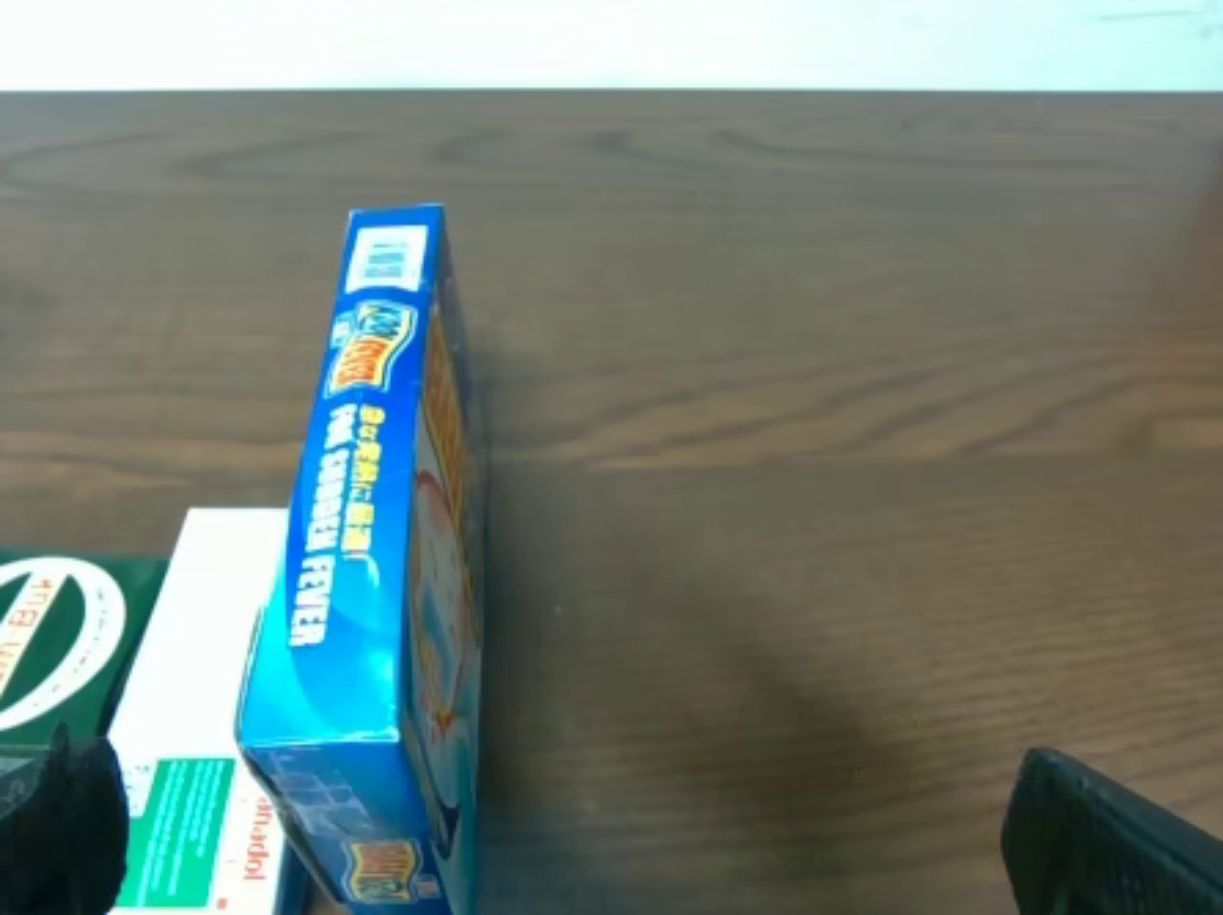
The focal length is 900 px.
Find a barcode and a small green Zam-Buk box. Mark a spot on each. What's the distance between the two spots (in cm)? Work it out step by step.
Barcode: pixel (386, 265), depth ≈ 22.9 cm
Small green Zam-Buk box: pixel (6, 671), depth ≈ 22.9 cm
Difference across the image ≈ 14.4 cm
Depth difference = 22.9 − 22.9 = 0.0 cm
Total distance = √(difference across the image² + depth difference²) = √(14.4² + 0.0²) = 14.4 cm
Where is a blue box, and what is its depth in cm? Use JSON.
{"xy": [361, 699], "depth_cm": 14.2}
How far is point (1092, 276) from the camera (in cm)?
43.1
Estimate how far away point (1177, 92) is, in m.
0.61
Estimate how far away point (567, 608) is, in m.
0.28
